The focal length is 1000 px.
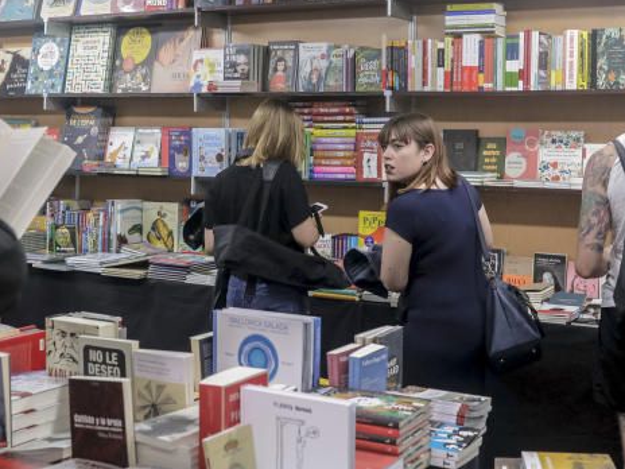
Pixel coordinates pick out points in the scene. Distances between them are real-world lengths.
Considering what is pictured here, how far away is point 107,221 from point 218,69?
1.27 metres

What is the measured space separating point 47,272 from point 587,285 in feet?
9.74

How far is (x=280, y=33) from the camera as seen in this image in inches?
246

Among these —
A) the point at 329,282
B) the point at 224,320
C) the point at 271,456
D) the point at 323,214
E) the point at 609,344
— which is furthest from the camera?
the point at 323,214

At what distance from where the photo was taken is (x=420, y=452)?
2.56 meters

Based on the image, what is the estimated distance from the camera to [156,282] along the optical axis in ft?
17.5

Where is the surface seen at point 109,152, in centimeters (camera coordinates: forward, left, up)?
(637, 131, 53)

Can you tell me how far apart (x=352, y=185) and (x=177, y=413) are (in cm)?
360

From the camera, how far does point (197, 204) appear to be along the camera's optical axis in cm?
620

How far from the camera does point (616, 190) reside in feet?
11.7

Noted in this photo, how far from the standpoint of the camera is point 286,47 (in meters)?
5.86

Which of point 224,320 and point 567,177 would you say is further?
point 567,177

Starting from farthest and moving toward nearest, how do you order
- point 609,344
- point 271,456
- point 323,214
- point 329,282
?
point 323,214 → point 329,282 → point 609,344 → point 271,456

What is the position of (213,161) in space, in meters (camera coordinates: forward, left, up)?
(6.03, 0.60, 0.45)

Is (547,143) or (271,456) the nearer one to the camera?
(271,456)

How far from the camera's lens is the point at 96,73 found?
21.0 ft

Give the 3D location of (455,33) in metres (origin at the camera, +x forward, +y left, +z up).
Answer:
(5.49, -0.76, 1.08)

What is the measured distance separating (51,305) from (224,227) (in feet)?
6.28

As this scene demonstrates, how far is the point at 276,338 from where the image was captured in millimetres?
2681

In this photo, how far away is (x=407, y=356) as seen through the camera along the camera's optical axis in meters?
3.77

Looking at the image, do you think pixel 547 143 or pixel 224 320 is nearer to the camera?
pixel 224 320

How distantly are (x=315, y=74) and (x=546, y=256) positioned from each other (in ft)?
5.32

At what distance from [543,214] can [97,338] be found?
360 centimetres
